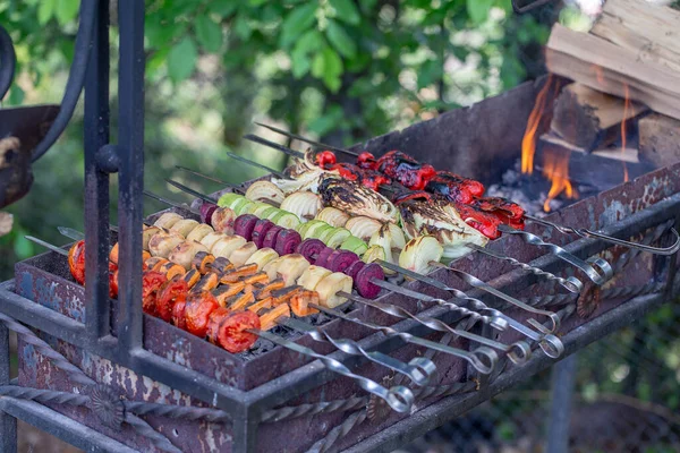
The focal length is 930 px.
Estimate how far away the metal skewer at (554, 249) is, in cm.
307.8
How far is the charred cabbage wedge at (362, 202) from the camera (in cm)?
331.6
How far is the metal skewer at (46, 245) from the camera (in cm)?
293.6
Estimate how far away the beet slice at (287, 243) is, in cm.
306.8
